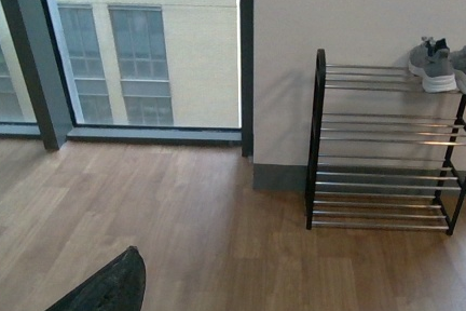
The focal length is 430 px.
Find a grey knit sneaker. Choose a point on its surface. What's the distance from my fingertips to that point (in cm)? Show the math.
Where the fingertips would meet: at (315, 262), depth ≈ 10.2 cm
Grey knit sneaker: at (429, 58), depth ≈ 109.2 cm
Forward = object depth − fingertip depth = 109.2 − 10.2 = 99.0 cm
Right of the fingertips ≈ 37.9 cm
Down from the fingertips ≈ -30.7 cm
Total distance = √(forward² + right² + down²) = √(99.0² + 37.9² + (-30.7)²) = 110.4 cm
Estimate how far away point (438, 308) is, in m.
1.01
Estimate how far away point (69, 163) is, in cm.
150.2
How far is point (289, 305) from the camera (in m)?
1.01
